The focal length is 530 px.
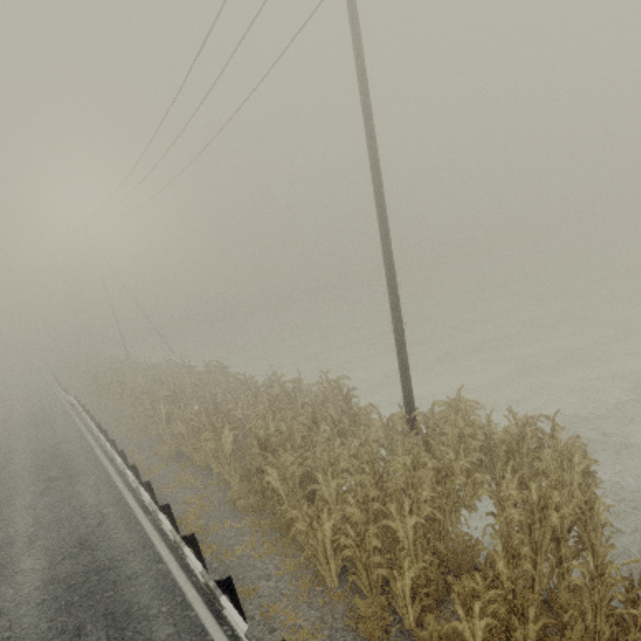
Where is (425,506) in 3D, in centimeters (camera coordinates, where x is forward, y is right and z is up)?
(805, 169, -301)

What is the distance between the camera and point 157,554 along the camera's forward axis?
1064 cm

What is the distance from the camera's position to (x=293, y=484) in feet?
35.0

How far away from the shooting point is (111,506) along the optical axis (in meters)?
14.0

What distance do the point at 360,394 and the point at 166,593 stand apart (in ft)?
43.6

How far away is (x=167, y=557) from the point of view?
10410 millimetres

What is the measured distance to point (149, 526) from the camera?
12.2 m

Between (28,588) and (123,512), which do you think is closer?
(28,588)

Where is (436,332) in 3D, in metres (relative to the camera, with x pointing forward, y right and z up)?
(31.15, 6.95, -0.92)

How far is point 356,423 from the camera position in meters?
13.8

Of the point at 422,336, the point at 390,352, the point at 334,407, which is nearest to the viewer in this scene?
the point at 334,407

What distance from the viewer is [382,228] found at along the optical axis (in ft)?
42.2

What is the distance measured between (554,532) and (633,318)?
769 inches

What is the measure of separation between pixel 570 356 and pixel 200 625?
54.8 feet

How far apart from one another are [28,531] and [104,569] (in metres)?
4.37

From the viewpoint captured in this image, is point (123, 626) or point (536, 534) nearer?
point (536, 534)

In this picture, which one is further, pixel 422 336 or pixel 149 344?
pixel 149 344

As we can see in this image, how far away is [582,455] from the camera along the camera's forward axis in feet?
29.7

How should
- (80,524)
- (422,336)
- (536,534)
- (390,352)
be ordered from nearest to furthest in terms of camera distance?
(536,534) < (80,524) < (390,352) < (422,336)
